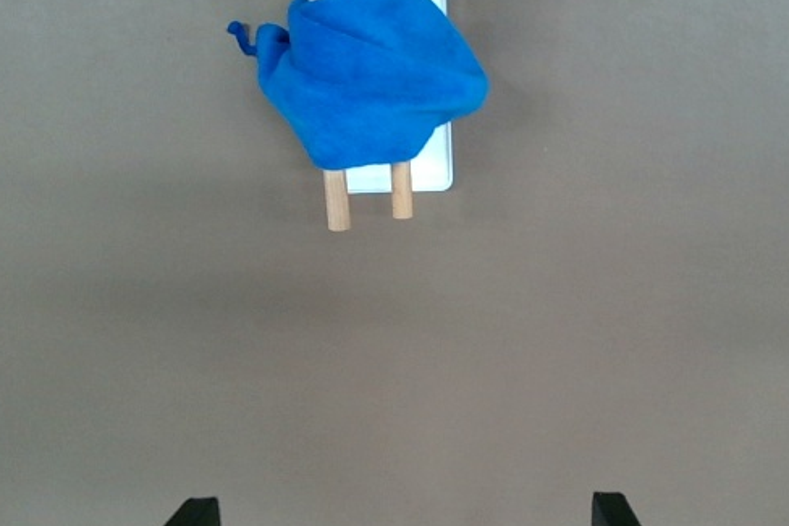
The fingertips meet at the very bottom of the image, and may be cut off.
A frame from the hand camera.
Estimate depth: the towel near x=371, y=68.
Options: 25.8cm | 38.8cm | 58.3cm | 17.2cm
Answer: 38.8cm
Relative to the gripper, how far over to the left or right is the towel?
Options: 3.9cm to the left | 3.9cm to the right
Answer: 3.9cm to the left
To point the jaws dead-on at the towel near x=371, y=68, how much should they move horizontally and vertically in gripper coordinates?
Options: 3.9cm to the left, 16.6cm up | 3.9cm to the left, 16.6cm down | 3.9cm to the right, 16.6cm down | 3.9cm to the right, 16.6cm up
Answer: 3.9cm to the left, 16.6cm up
